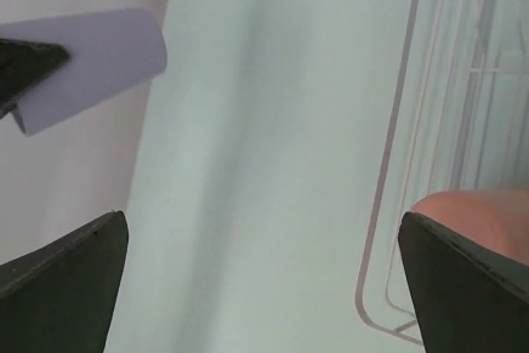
Hooking the rack seen at <523, 81> and towing it rightward across the picture would take it which way, away from the centre or toward the centre? -> away from the centre
In photo terms, if a rope tied to the rack seen at <523, 81> is pulled leftwards, does the rack seen at <523, 81> move toward the centre or away from the centre? -> toward the centre
